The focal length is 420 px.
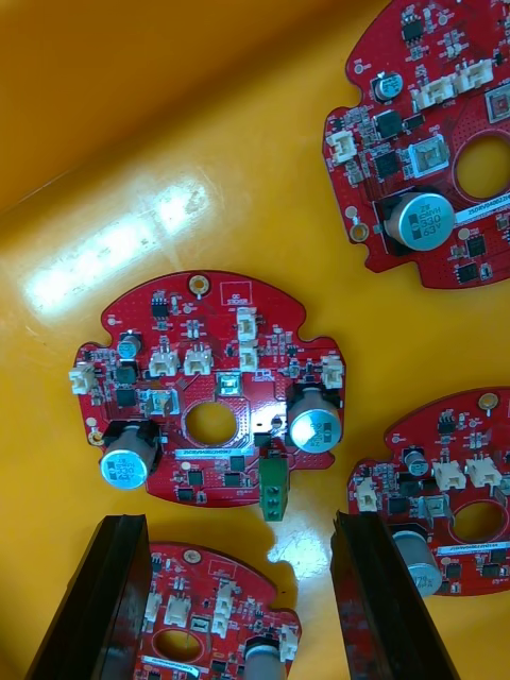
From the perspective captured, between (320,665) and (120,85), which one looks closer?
(120,85)

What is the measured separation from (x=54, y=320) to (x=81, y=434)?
0.044 m

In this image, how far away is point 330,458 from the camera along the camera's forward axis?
0.149m

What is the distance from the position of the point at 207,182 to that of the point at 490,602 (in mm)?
193

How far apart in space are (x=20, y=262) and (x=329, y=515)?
0.147 meters

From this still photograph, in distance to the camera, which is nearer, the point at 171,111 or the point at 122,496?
the point at 171,111

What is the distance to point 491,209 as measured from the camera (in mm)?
130

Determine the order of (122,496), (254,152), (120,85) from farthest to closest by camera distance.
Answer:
(122,496) → (254,152) → (120,85)

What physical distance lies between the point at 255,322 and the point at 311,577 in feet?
0.362

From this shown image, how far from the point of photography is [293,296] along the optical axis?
0.143 meters

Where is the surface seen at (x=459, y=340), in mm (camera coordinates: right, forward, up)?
(74, 144, -4)

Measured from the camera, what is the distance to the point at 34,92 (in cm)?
10.0

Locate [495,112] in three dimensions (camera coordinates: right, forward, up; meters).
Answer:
(0.072, 0.119, 0.063)

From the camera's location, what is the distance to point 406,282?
0.461 ft

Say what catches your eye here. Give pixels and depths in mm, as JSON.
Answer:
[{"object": "round red circuit board", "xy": [214, 409], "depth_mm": 148}]

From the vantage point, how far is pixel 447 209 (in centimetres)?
11.4

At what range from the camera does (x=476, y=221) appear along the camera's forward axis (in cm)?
13.1

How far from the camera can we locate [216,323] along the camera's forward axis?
133mm
